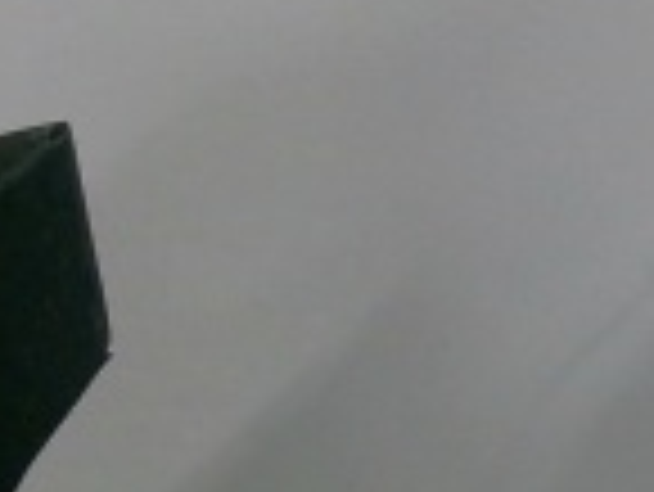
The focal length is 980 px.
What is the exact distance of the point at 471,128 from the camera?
0.143 m

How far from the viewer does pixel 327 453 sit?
126 mm

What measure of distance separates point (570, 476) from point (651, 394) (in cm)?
1.5

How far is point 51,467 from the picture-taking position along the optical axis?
13.2 centimetres

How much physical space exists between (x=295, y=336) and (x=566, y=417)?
37mm

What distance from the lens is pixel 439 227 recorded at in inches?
5.39

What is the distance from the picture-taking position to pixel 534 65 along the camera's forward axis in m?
0.147

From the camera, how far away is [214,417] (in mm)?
131

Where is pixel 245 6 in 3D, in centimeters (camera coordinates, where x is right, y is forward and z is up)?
(-1.2, 16.1, 3.9)

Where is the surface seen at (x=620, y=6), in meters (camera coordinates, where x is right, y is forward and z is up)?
(0.047, 0.149, 0.038)

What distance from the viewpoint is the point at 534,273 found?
0.431 feet

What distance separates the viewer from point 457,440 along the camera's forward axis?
0.123 m

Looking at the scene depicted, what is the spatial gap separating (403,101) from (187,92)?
1.31 inches

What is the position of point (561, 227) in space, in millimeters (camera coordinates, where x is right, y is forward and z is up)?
(33, 134, 2)

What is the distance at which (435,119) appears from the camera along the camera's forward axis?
0.477 ft

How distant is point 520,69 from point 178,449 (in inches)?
2.86
